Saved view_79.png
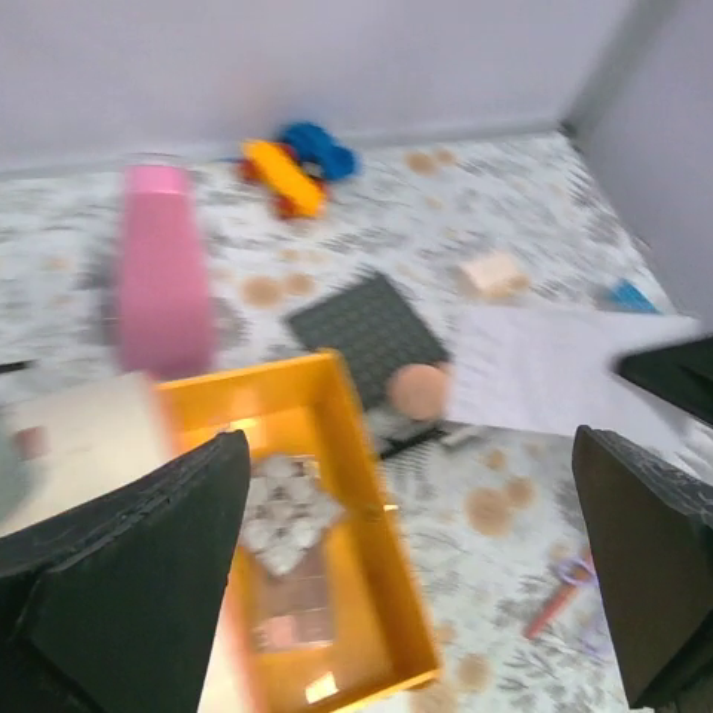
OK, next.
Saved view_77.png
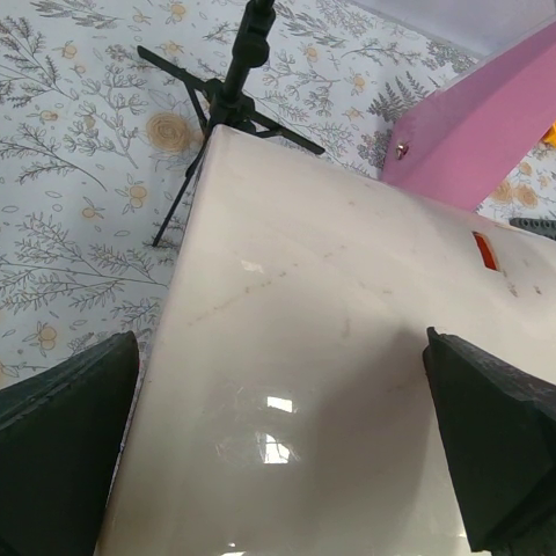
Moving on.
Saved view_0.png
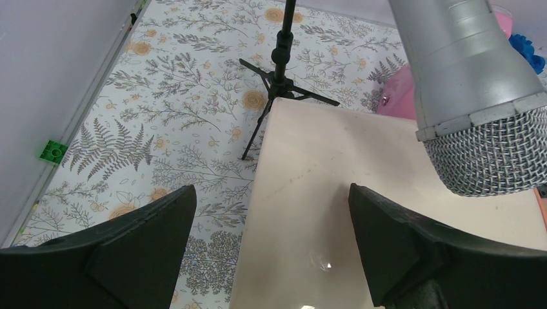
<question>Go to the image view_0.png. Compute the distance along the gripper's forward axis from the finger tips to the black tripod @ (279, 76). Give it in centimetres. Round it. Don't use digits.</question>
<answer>twenty-five centimetres</answer>
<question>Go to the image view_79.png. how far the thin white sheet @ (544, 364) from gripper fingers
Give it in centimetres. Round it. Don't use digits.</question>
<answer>twenty-seven centimetres</answer>
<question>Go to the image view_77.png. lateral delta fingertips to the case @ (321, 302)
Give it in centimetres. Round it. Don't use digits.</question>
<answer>one centimetre right</answer>
